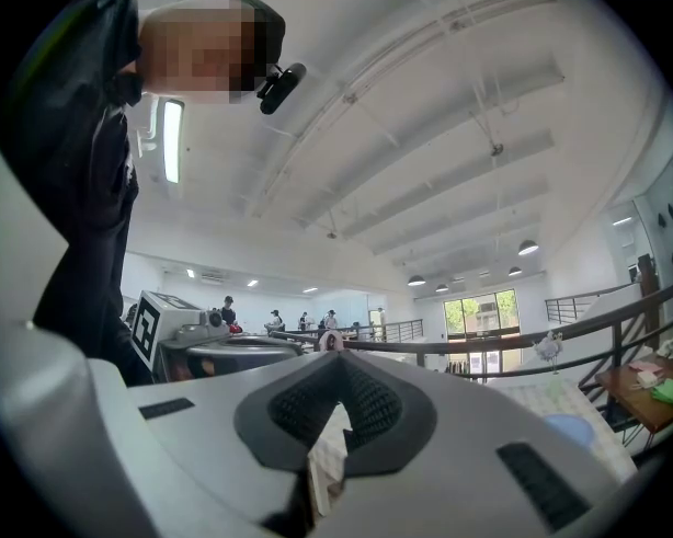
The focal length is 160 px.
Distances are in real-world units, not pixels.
What's the distance between the spot at pixel <364, 239> and the spot at pixel <482, 242>? Use a full sentence. As the crow flies, the spot at pixel <364, 239> to the spot at pixel <482, 242> is 4.00 m.
The spot at pixel <278, 203> vs the spot at pixel <482, 242>: is the first one nearer the camera? yes
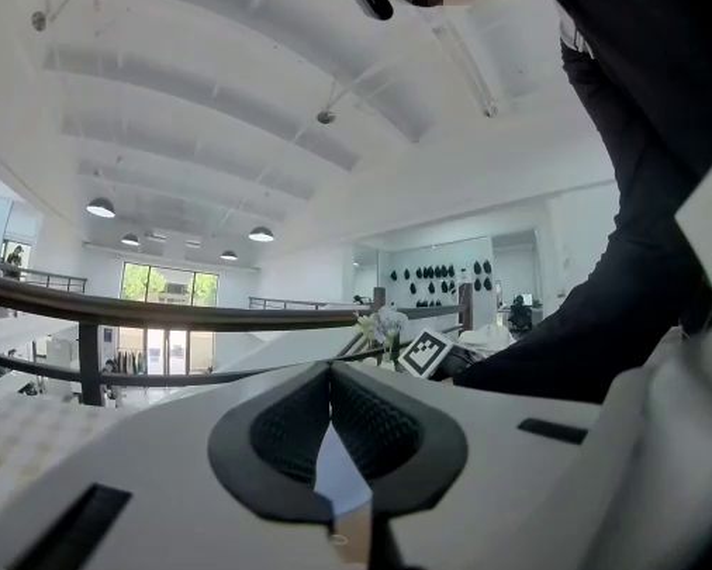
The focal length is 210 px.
What's the distance between the spot at pixel <234, 235> and the spot at pixel <407, 152>? Use a full sentence. As the crow flies, the spot at pixel <234, 235> to the spot at pixel <407, 152> is 5.64 m.
The spot at pixel <231, 168> vs the spot at pixel <234, 235>: is the first one nearer the camera? yes
